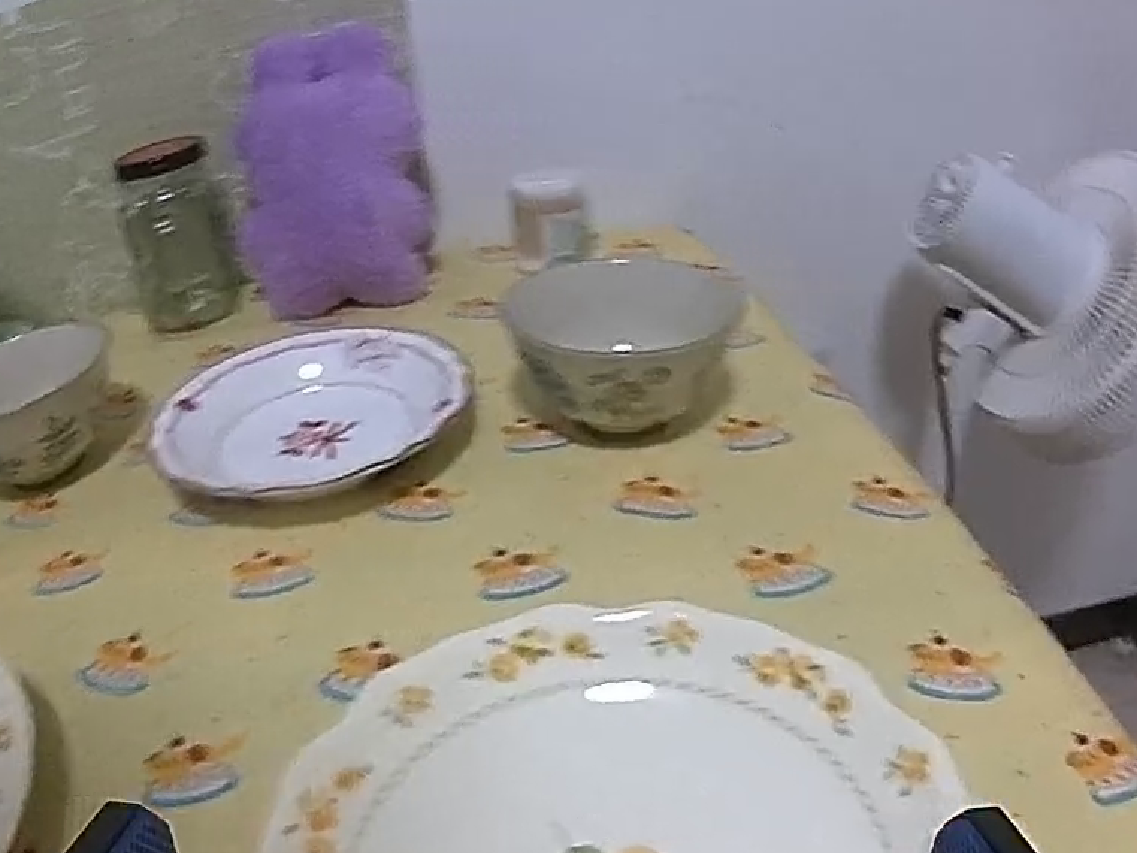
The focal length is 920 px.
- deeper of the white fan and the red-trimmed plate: the white fan
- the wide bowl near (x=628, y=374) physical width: 10 cm
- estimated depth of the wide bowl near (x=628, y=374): 43 cm
